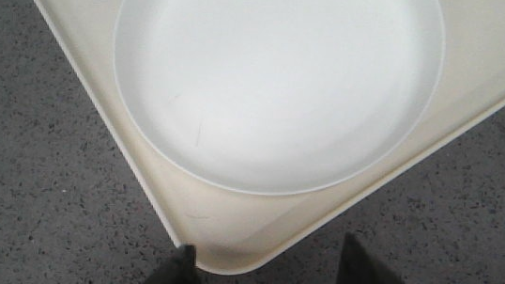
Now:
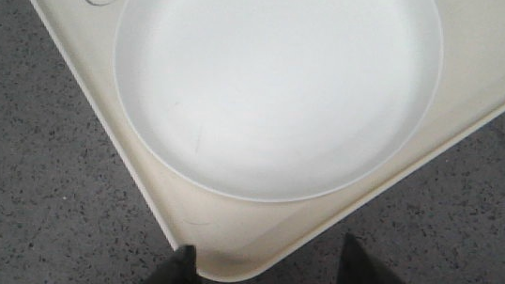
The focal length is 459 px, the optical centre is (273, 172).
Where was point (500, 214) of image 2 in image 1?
[501, 208]
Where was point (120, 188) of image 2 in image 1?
[120, 181]
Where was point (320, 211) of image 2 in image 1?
[320, 204]
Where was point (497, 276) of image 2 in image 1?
[498, 270]
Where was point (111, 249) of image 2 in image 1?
[111, 242]
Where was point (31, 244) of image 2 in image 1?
[30, 237]
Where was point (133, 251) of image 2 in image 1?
[133, 244]
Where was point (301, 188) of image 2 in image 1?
[302, 181]
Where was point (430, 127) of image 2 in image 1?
[431, 120]
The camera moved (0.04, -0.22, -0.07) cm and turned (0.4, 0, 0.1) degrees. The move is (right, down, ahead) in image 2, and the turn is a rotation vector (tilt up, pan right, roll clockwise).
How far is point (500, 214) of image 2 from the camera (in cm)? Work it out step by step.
In image 1: (501, 208)
Lens distortion: small
With the camera's turn undone = (501, 208) rotated by (-0.4, 0, -0.1) degrees = (501, 211)
Disparity in y = 211 − 214 = -3 px, too small to triangulate
Estimated depth ≈ 24.4 cm
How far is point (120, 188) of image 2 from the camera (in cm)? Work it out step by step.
In image 1: (120, 181)
Lens distortion: small
With the camera's turn undone = (120, 181) rotated by (-0.4, 0, -0.1) degrees = (120, 184)
Disparity in y = 184 − 188 = -4 px, too small to triangulate
Estimated depth ≈ 26.4 cm
